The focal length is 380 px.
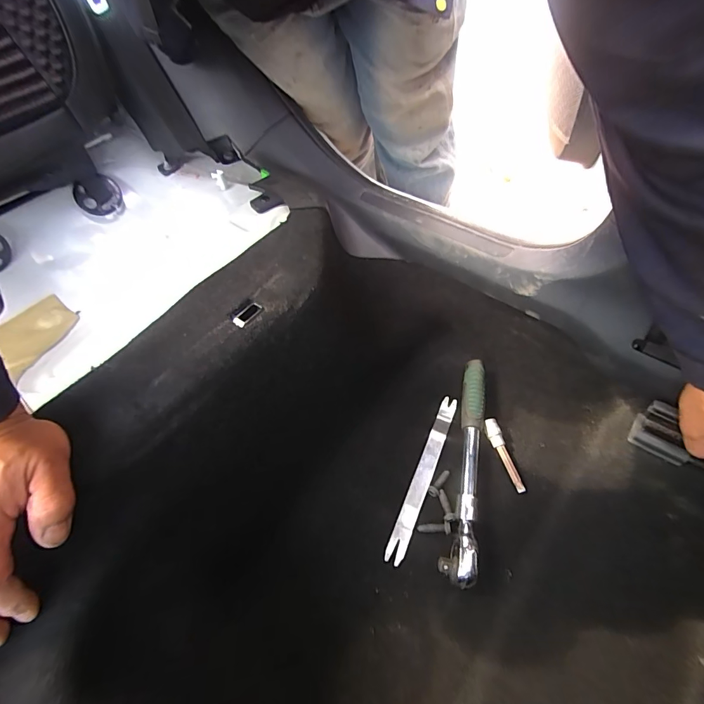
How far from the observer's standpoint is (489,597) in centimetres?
43.2

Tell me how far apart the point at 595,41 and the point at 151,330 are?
418mm

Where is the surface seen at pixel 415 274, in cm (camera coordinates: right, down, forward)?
(10.2, -12.5, 60.8)

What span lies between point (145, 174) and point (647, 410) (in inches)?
33.30

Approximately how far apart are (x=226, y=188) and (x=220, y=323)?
35.8cm

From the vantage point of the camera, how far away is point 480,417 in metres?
0.532

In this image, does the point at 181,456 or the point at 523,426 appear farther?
the point at 523,426

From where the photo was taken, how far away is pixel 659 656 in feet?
1.268

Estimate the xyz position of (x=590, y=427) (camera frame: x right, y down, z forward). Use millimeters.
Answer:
(338, 106, 531)

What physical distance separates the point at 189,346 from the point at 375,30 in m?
0.540

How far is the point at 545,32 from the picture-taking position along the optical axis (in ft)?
3.676

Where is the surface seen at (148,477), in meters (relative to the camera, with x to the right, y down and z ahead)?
(-0.182, 0.112, 0.337)

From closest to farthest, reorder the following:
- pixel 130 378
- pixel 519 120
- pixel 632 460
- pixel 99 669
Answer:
1. pixel 99 669
2. pixel 130 378
3. pixel 632 460
4. pixel 519 120

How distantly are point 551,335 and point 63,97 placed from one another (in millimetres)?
762

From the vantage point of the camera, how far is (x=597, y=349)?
48.7cm

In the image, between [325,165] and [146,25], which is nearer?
[146,25]

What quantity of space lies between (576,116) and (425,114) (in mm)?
229

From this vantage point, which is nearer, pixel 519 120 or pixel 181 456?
pixel 181 456

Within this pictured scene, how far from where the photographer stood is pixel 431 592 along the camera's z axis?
442 millimetres

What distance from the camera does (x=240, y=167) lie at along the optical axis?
27.08 inches

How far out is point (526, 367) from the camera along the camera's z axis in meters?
0.573

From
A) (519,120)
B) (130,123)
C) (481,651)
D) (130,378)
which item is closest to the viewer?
(130,378)

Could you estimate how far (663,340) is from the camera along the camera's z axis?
427 millimetres
